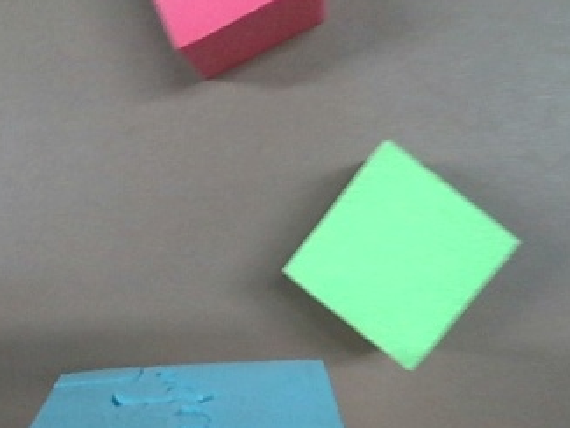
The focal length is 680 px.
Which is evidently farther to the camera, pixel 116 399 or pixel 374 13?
pixel 374 13

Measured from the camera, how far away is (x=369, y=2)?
0.31 metres

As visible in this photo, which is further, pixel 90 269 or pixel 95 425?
pixel 90 269

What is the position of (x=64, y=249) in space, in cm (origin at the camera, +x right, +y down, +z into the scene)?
(-10.7, 1.7, 32.1)

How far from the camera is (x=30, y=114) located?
0.32 m

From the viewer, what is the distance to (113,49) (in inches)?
12.61

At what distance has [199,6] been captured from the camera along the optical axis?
25.7cm

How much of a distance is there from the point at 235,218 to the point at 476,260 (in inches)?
4.50

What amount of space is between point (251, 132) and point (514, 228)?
124mm

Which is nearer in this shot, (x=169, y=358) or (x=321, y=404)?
(x=321, y=404)

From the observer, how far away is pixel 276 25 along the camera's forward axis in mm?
283

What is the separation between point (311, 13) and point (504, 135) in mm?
98

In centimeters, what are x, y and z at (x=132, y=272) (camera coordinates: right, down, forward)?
(-7.3, 2.8, 31.9)

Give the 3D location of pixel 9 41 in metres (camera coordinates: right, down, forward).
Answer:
(-0.131, -0.082, 0.324)

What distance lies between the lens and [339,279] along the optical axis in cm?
25.1

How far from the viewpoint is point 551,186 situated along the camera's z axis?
0.30 metres

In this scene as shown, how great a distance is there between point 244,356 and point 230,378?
17.1 cm

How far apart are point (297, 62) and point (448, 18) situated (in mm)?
67

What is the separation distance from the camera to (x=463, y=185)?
0.31m

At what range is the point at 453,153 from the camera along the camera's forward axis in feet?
1.01

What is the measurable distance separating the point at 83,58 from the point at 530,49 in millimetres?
199
